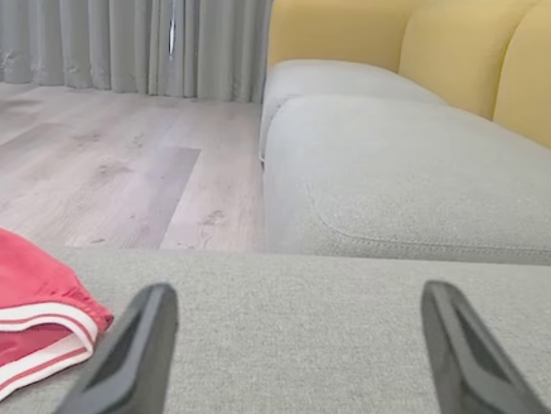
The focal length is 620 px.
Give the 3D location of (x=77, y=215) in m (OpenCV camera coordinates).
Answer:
(-0.525, 0.024, 1.657)

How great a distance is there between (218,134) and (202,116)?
445 millimetres

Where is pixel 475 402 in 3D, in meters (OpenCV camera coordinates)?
(0.026, 0.025, 0.077)

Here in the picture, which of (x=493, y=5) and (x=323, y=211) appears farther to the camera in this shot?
(x=493, y=5)

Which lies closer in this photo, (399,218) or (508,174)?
(399,218)

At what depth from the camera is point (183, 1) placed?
146.02 inches

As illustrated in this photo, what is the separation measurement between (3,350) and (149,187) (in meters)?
1.676

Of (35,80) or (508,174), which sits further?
(35,80)

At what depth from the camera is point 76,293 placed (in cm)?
33.7

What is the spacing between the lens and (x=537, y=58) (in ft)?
4.950

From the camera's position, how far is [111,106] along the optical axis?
130.33 inches

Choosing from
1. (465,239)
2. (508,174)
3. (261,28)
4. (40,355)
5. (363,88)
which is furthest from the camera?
(261,28)

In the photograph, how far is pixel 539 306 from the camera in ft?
1.386

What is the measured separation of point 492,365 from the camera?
0.083m

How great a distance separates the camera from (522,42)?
1.603 m

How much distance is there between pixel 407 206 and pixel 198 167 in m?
1.568

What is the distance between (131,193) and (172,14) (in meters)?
2.153

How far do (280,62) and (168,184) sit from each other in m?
1.058

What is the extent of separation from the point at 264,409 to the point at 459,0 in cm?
230.7

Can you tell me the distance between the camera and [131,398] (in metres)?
0.078

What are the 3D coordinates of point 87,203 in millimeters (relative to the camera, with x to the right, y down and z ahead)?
(-531, -7, 1768)

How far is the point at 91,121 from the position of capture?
2.875 m

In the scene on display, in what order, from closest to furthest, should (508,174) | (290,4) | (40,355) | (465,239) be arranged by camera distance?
(40,355)
(465,239)
(508,174)
(290,4)
